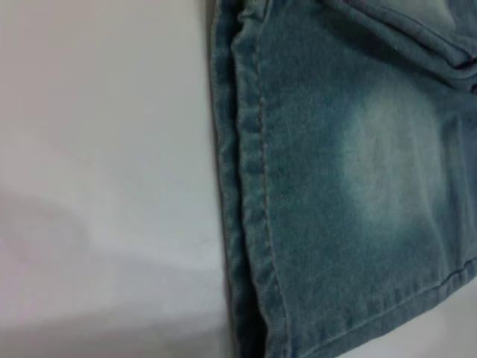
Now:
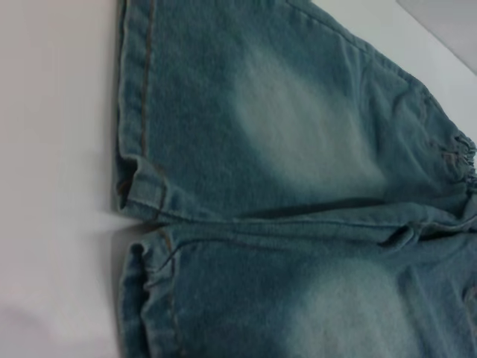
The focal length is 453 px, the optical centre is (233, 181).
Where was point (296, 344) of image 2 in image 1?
[351, 140]
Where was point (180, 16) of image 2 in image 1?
out of view
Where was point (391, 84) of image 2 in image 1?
out of view
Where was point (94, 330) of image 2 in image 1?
[188, 44]
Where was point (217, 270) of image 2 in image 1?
[297, 39]
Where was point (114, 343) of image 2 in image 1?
[203, 65]
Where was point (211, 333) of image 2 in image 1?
[286, 93]
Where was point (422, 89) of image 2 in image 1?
out of view
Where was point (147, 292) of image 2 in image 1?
[241, 23]
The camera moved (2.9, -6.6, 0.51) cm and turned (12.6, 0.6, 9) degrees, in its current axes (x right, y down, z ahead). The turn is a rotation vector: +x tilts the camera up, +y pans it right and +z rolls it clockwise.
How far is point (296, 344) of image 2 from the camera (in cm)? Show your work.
In image 1: (351, 140)
Lens distortion: small
Corrected for the turn = (351, 140) rotated by (-12.6, -0.6, -9) degrees = (346, 222)
Parallax in y = 222 - 344 = -122 px
Pixels from centre = 222 - 181 = 41 px
Depth = (focal length × move down - pixels from centre × move ahead) / parallax = (453 × (-6.6) - 41 × 0.51) / (-122) = (-2989.8 - 20.91) / (-122) = -3010.71 / (-122) = 24.7 cm
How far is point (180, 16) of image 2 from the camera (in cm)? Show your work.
In image 1: out of view, so can't triangulate
Depth by eye ≈ 25.2 cm
